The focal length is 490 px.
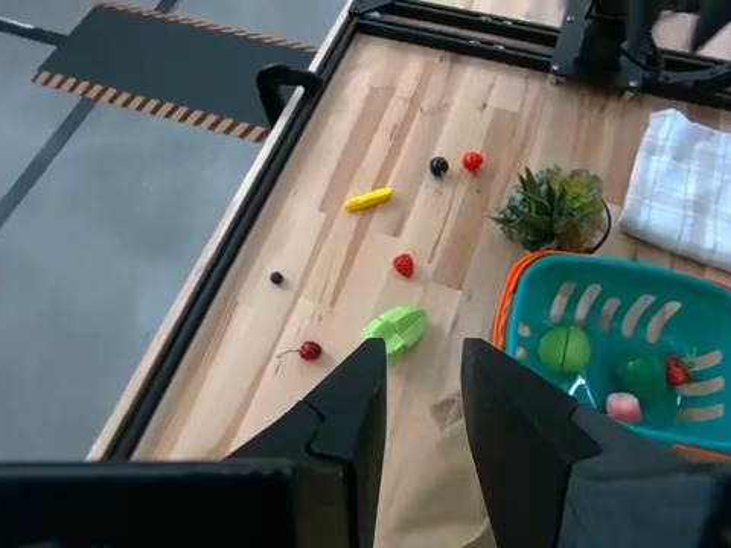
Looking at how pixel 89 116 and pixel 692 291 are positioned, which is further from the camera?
pixel 89 116

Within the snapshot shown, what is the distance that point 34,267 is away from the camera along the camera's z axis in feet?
5.392

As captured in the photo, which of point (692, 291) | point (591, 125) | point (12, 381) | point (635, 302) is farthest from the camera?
point (12, 381)

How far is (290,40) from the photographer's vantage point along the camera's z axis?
2.023 meters

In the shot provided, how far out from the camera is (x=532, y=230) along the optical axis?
0.509 metres

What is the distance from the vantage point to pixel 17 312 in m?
1.576

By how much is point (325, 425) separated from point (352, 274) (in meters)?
0.527

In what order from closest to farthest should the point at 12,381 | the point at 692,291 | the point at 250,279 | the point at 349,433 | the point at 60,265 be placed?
the point at 349,433 → the point at 692,291 → the point at 250,279 → the point at 12,381 → the point at 60,265

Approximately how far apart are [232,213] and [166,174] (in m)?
1.280

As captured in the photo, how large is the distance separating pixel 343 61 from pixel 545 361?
53.0cm

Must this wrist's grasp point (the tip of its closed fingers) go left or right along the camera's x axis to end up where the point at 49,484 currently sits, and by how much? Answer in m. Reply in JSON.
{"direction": "left", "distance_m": 0.037}

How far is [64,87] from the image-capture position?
1992 millimetres

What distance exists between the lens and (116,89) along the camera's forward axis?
196.5 cm

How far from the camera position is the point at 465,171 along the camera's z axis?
2.128 feet

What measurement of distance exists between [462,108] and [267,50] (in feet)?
5.104

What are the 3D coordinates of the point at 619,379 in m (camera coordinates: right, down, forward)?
(0.266, 0.111, 0.503)

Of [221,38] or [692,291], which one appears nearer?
[692,291]

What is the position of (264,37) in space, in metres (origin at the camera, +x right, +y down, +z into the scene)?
(-0.412, -0.968, 2.036)

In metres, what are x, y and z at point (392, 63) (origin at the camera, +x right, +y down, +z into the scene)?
(0.041, -0.318, 0.744)

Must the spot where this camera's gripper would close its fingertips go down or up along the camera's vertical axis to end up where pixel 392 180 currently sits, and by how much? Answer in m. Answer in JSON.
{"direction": "up", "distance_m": 0.143}

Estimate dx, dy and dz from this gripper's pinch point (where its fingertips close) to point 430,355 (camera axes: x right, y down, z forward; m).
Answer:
(0.057, 0.070, 0.435)

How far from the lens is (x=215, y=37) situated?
2057 millimetres

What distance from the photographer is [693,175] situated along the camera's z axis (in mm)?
590

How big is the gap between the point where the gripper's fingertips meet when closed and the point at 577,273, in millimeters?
427

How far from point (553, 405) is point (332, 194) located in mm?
592

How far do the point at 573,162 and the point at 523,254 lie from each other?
16.1 cm

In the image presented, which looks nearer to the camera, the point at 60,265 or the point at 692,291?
the point at 692,291
